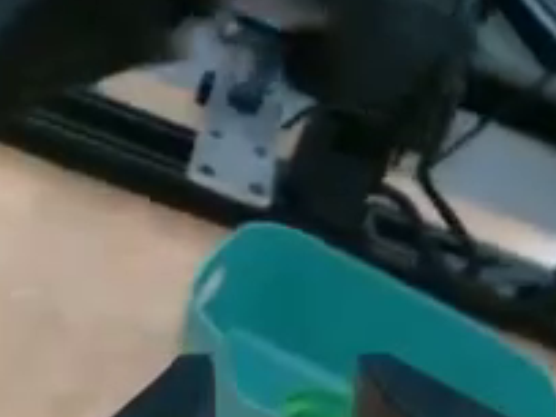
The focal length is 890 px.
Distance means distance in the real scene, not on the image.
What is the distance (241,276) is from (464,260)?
190 millimetres

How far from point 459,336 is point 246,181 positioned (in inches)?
6.77

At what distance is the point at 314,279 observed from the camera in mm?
410

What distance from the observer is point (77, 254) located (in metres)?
0.431

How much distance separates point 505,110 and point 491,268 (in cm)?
32.1

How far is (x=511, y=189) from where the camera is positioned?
0.856 m

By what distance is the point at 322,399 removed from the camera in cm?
39.9

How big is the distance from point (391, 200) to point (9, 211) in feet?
0.774

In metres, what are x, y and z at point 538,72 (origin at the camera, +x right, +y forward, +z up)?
(0.233, 0.829, 0.122)

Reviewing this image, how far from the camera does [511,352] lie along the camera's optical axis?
393 mm

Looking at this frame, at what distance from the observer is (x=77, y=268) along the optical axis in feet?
1.386

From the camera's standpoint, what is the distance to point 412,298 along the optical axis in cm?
40.2

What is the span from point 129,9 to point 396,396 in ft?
0.529

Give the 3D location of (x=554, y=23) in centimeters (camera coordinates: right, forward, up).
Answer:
(25.3, 85.0, 17.0)

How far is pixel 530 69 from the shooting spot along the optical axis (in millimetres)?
829

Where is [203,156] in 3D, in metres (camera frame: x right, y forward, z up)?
(-0.045, 0.523, 0.030)

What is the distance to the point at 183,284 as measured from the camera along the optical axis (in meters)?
0.447
